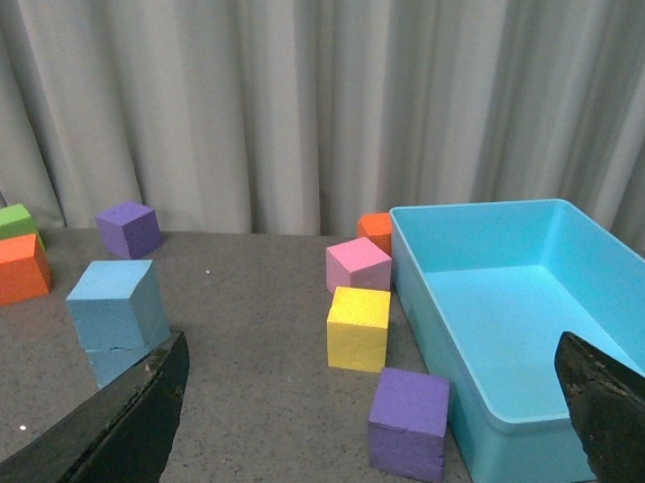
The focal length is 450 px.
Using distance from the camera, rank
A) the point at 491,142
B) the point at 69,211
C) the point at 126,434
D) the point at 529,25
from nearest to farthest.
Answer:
the point at 126,434, the point at 529,25, the point at 491,142, the point at 69,211

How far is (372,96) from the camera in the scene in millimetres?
619

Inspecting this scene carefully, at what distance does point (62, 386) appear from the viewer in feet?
1.480

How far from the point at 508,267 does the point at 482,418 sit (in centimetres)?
35.7

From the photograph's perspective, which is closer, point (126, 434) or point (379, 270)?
point (126, 434)

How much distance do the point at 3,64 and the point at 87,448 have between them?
731 millimetres

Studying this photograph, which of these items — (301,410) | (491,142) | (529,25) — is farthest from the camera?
(491,142)

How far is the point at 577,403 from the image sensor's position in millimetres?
91

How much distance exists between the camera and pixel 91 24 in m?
0.573

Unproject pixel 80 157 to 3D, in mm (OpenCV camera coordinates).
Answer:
(-356, -123, 658)

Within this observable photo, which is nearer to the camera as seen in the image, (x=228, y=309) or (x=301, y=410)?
(x=301, y=410)

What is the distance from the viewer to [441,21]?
1.961 ft

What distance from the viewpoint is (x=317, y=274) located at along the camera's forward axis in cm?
62.4

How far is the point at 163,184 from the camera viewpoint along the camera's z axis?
2.322ft

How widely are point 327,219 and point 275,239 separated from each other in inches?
3.92

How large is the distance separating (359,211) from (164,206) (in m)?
0.316

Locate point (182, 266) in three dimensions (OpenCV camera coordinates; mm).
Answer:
(-200, 36, 642)

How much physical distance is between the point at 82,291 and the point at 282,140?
1.165 feet

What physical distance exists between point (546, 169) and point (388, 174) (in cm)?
22.8

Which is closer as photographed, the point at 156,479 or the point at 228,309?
the point at 156,479

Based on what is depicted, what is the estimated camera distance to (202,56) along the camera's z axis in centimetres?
58.6

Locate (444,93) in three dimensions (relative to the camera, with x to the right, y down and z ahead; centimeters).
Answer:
(17.4, -21.2, 63.9)

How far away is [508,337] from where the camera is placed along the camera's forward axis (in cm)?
50.3
